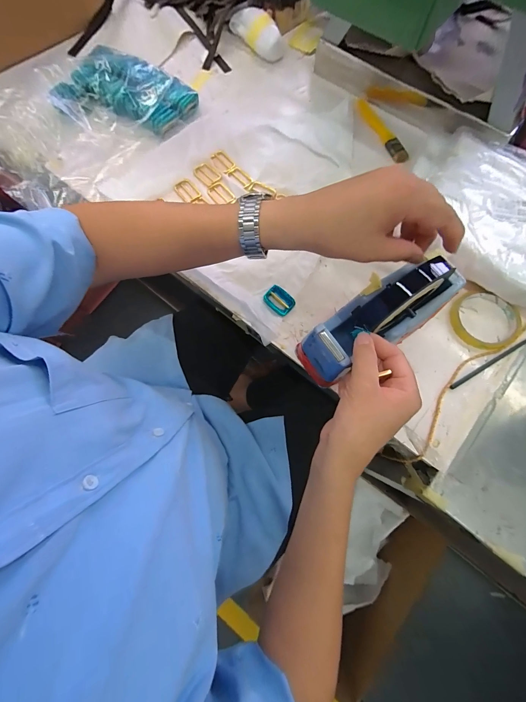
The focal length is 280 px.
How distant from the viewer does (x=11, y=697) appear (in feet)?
0.41

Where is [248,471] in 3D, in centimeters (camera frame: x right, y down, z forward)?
(-2.2, 17.8, 42.1)

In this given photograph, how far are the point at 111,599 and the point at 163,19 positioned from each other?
38.10 inches

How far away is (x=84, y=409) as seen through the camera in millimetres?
231

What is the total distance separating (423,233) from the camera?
0.30 meters

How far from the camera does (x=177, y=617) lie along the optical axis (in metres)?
0.20

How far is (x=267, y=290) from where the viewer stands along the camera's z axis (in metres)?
0.42

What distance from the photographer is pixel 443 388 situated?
1.271 ft

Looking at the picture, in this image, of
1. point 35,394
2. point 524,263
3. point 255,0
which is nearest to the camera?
point 35,394

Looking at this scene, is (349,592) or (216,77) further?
(349,592)

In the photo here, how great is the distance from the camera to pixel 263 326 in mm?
408

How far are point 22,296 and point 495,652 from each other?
87.16 inches

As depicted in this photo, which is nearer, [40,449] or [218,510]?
[40,449]

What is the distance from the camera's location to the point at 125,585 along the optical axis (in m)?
0.18

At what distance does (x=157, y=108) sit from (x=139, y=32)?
0.31 meters

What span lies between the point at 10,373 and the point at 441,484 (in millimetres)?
458

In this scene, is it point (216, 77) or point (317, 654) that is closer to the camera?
point (317, 654)

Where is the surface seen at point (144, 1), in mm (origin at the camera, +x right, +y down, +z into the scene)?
(-250, -737, 598)

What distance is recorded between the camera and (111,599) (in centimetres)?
17.5

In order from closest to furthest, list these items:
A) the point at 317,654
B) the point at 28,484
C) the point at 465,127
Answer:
the point at 28,484 < the point at 317,654 < the point at 465,127

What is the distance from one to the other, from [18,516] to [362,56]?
2.453 ft

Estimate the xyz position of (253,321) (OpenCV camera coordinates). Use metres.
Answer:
(-0.014, -0.043, 0.411)

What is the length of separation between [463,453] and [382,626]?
67.7cm
